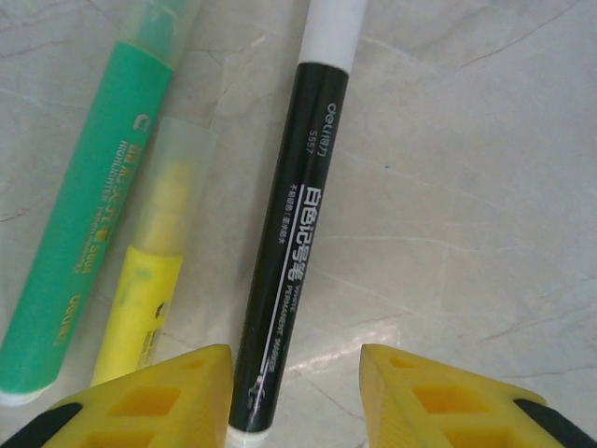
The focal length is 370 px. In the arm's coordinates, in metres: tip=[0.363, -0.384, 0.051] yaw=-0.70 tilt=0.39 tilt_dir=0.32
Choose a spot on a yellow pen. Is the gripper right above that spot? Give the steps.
Yellow pen: at (183, 149)
Going straight down, the gripper lands at: (286, 343)
Offset right in the picture ≈ -0.027 m
Offset up in the picture ≈ 0.056 m
Picture right, in the arm's axes = (cos(yaw), sin(yaw)) = (cos(-0.70), sin(-0.70)) = (0.765, -0.644)
Picture up, in the arm's axes = (-sin(yaw), cos(yaw)) = (0.644, 0.765)
Move = offset right × picture right + offset up × picture up = -0.027 × (0.765, -0.644) + 0.056 × (0.644, 0.765) = (0.015, 0.060) m
Target = tip + move = (0.363, -0.384) + (0.015, 0.060) = (0.378, -0.324) m
Length of the move = √(0.015² + 0.060²) = 0.062 m
Lined up (within 0.02 m)? 0.062 ≥ 0.02, so no
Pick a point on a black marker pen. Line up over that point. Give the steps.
Black marker pen: at (334, 21)
Going straight down, the gripper lands at: (286, 343)
Offset right in the picture ≈ 0.013 m
Offset up in the picture ≈ 0.088 m
Picture right, in the arm's axes = (cos(yaw), sin(yaw)) = (cos(-0.70), sin(-0.70)) = (0.765, -0.644)
Picture up, in the arm's axes = (-sin(yaw), cos(yaw)) = (0.644, 0.765)
Move = offset right × picture right + offset up × picture up = 0.013 × (0.765, -0.644) + 0.088 × (0.644, 0.765) = (0.067, 0.059) m
Target = tip + move = (0.363, -0.384) + (0.067, 0.059) = (0.430, -0.325) m
Length of the move = √(0.067² + 0.059²) = 0.089 m
Lined up to begin with (within 0.02 m)? 0.089 ≥ 0.02, so no
